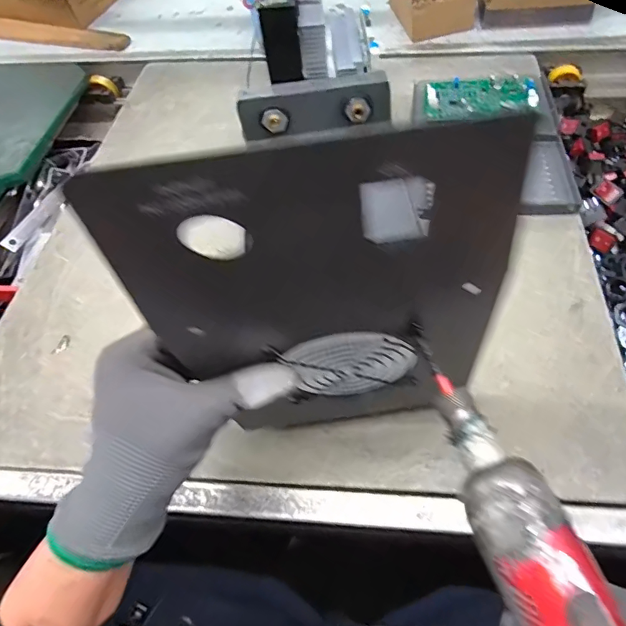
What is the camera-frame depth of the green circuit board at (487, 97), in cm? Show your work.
Edge pixels: (422, 102), (538, 91)
Physical size across the view ≈ 14.5 cm
Size in pixels = √((538 − 422)² + (102 − 91)²) = 117 px
Focal length ≈ 460 px
Distance = focal length × physical size / size in pixels = 460 × 14.5 / 117 = 57.0 cm
